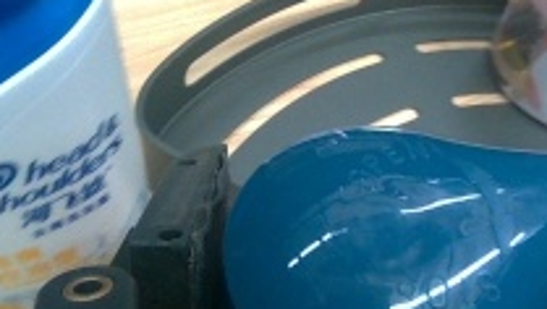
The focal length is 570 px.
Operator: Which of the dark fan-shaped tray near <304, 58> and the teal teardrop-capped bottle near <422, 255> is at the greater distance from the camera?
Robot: The dark fan-shaped tray.
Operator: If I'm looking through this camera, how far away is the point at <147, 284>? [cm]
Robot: 8 cm.
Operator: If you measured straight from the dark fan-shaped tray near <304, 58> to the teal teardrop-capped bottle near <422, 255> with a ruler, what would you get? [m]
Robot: 0.24 m.
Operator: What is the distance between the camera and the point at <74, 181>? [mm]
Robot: 123 mm.
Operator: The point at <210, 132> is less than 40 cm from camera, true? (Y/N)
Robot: Y.
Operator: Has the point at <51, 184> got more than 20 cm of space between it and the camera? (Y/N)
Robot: N.
